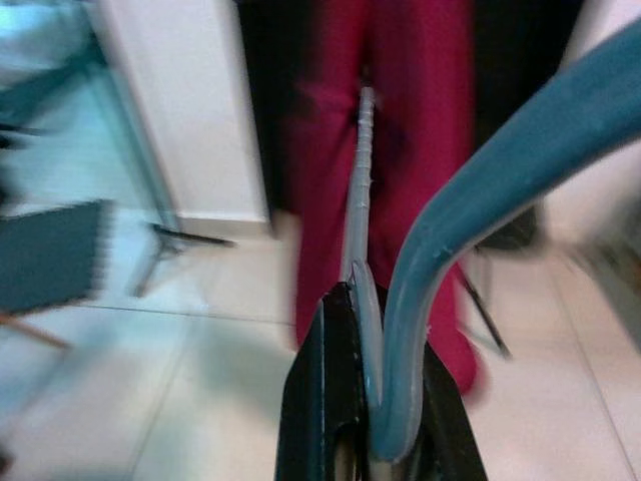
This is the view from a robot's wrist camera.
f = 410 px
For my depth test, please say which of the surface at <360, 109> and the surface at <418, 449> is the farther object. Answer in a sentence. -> The surface at <360, 109> is the farther one.
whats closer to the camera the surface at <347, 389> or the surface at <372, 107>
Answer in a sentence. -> The surface at <347, 389> is closer to the camera.
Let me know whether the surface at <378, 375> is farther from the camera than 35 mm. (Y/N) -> Y.
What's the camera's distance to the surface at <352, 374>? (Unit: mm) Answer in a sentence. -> It's about 68 mm away.
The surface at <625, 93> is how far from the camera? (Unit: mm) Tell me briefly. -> Estimated at 50 mm.
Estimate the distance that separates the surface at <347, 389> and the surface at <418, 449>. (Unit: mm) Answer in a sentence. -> They're about 14 mm apart.
